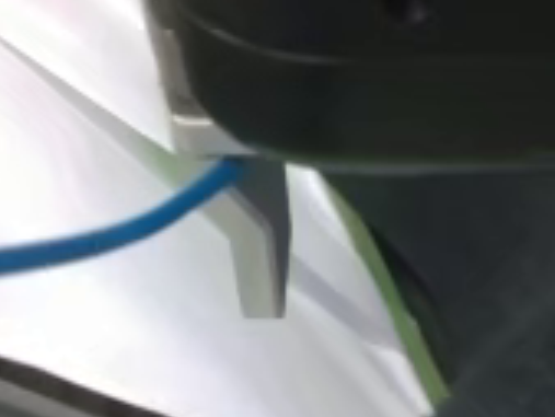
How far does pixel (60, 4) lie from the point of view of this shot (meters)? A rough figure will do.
Approximately 0.60 m.
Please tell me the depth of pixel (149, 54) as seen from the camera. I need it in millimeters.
Maybe 688 mm.
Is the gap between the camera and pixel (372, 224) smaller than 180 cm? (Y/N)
Y
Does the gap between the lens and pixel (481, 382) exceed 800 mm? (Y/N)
N
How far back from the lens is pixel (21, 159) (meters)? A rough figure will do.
Its depth is about 0.42 m.
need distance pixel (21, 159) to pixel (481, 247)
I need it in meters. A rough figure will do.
Somewhere around 0.44 m.
